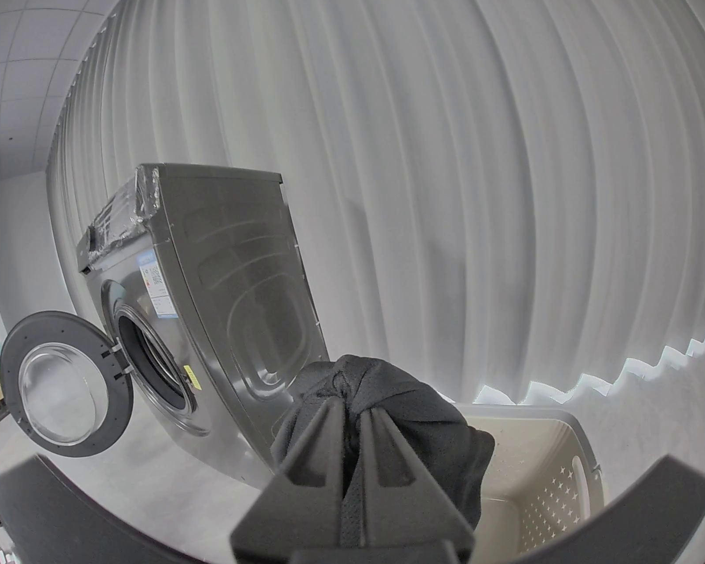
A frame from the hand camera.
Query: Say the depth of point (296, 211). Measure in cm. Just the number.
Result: 62.4
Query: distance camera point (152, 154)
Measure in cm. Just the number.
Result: 76.8
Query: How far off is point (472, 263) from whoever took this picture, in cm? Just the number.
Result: 53.0
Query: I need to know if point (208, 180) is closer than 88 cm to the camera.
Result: yes
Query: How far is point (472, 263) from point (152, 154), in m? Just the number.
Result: 1.406
